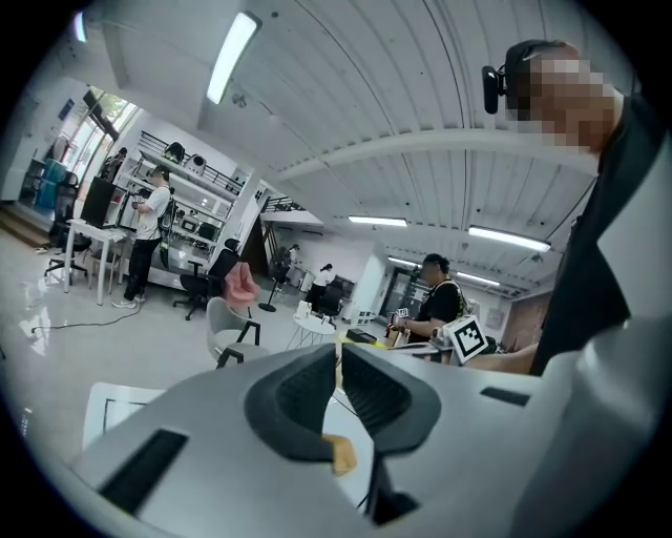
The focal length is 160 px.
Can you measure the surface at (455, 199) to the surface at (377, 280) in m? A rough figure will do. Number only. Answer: 3.7
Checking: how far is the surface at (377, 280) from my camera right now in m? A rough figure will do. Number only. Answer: 5.3
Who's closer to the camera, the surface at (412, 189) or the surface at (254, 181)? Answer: surface at (412, 189)
